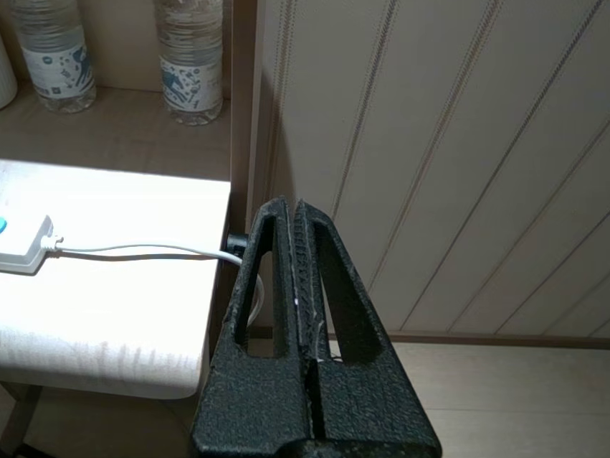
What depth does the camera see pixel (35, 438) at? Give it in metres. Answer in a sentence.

The estimated depth of pixel (35, 438) from the camera is 0.925 m.

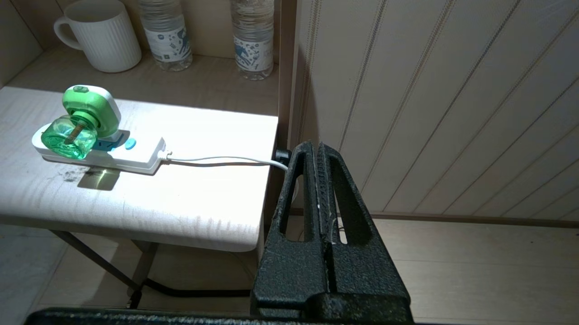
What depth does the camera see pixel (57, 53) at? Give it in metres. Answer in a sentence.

The estimated depth of pixel (57, 53) from the camera is 0.549 m.

